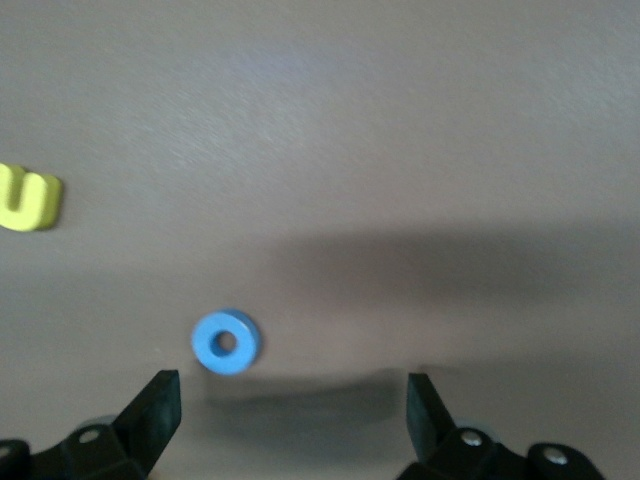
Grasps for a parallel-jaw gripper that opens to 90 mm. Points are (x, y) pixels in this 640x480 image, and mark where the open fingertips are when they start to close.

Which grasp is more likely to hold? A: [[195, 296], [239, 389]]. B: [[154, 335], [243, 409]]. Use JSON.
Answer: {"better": "A", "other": "slips"}

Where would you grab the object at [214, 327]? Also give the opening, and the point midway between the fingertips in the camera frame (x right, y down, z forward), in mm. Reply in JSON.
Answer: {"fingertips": [[184, 298], [273, 377]], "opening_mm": 48, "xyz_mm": [-37, 39, 155]}

